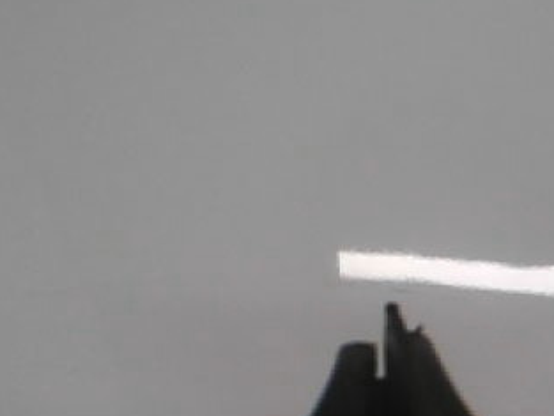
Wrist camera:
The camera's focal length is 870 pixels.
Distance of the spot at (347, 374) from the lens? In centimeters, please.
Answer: 10.4
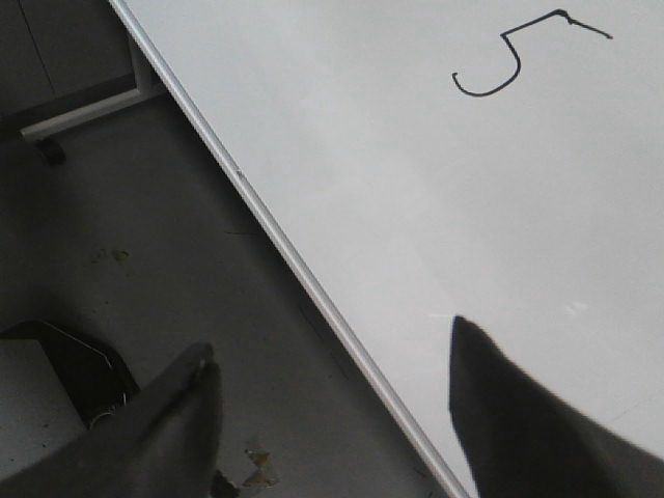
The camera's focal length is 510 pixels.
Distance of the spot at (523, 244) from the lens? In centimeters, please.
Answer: 36.9
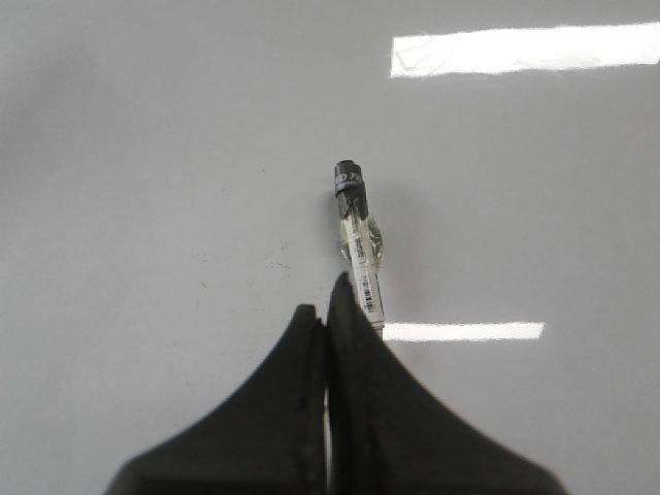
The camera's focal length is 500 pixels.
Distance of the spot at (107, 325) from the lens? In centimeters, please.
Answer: 34.8
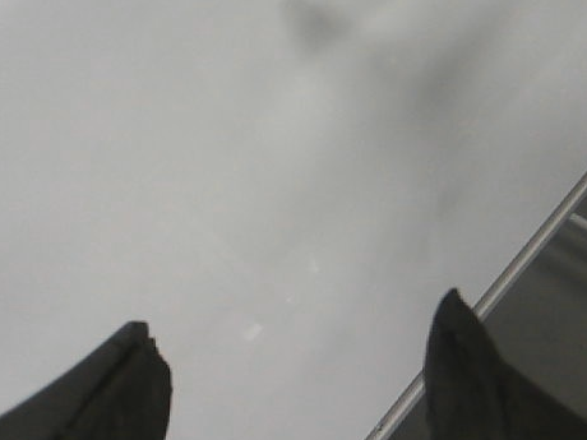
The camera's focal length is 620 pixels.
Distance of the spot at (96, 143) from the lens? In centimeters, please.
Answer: 32.5
